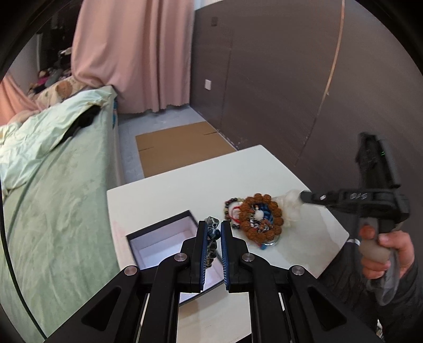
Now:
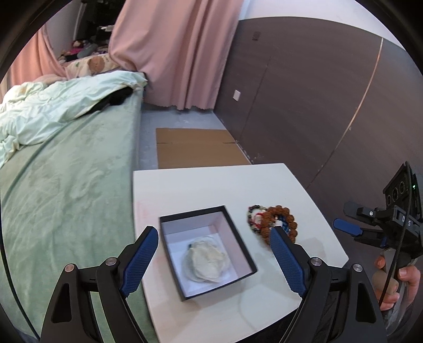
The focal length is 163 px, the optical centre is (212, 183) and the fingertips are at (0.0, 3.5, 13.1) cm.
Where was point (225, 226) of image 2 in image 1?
[195, 230]
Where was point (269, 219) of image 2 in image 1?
[247, 211]
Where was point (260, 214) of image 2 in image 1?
[237, 207]
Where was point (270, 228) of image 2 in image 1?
[250, 222]
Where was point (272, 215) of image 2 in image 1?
[251, 206]
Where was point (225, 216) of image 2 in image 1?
[193, 220]
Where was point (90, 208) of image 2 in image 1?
[74, 237]
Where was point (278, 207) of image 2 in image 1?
[257, 196]
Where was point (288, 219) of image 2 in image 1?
[270, 207]
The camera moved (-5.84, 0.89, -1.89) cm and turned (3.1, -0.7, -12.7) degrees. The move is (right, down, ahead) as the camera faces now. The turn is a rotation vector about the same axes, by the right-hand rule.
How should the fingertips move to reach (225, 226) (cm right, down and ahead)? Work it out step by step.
Same point in image 1: (195, 230)
Lens distortion: small
Corrected for the turn = (195, 230) rotated by (-3.1, 0.7, 12.7) degrees = (186, 235)
Disparity in x = 186 - 225 = -39 px
Pixels from centre = 186 - 212 = -26 px
Depth = (focal length * move right - pixels from centre * move ahead) / disparity = (163 * (-5.84) - (-26) * (-1.89)) / (-39) = (-951.92 - 49.14) / (-39) = -1001.06 / (-39) = 25.7 cm
Right of the camera ~ 2.0 cm
Down from the camera ~ 6.9 cm
Offset = (right, down, depth) - fingertips = (2.0, 6.9, 25.7) - (0.0, 3.5, 13.1) = (2.0, 3.4, 12.6) cm
Would closing now pinch that exact spot? no
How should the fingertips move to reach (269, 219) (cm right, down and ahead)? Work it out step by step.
Same point in image 1: (247, 211)
Lens distortion: too large to triangulate
Depth by eye ~ 29.4 cm
Right of the camera ~ 10.9 cm
Down from the camera ~ 6.8 cm
Offset = (right, down, depth) - fingertips = (10.9, 6.8, 29.4) - (0.0, 3.5, 13.1) = (10.9, 3.3, 16.3) cm
Would closing now pinch that exact spot? no
